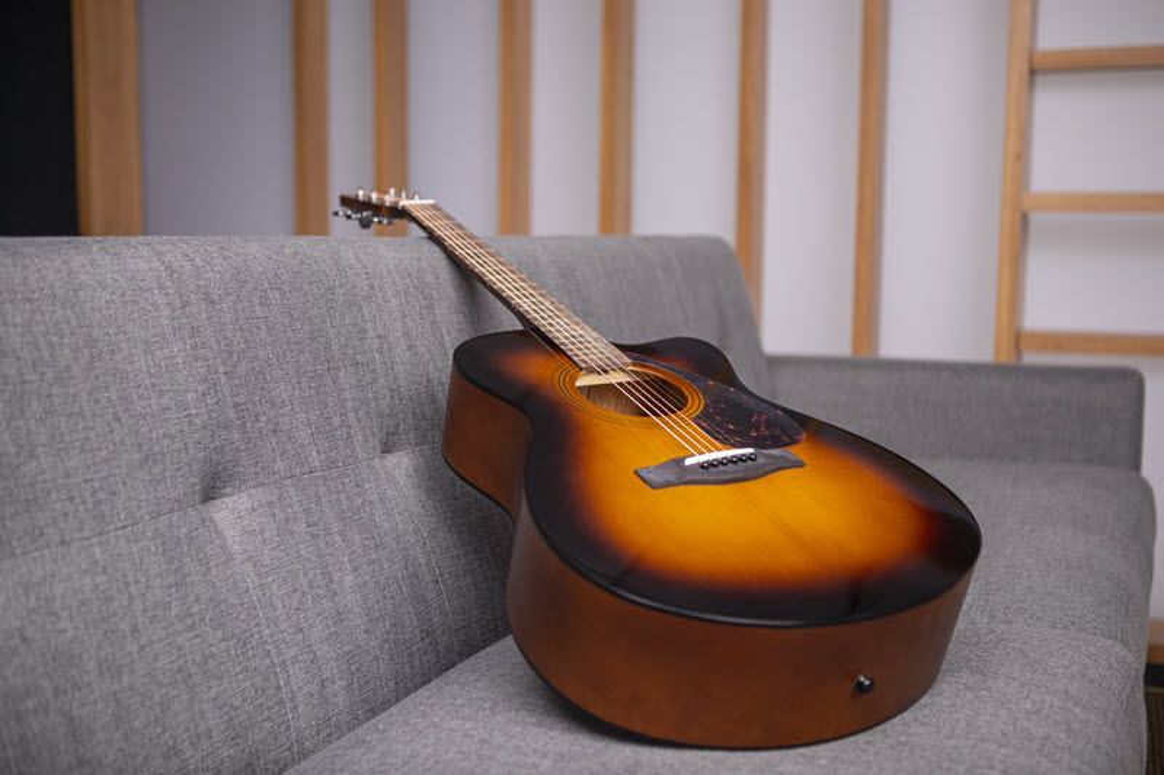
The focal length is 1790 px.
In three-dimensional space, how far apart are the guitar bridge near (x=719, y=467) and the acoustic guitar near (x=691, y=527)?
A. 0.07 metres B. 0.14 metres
B. 0.14 metres
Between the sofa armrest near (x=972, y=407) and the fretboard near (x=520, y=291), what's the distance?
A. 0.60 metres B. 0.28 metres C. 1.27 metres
C. 1.27 metres
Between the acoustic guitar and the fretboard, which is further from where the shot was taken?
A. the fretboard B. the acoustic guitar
A. the fretboard
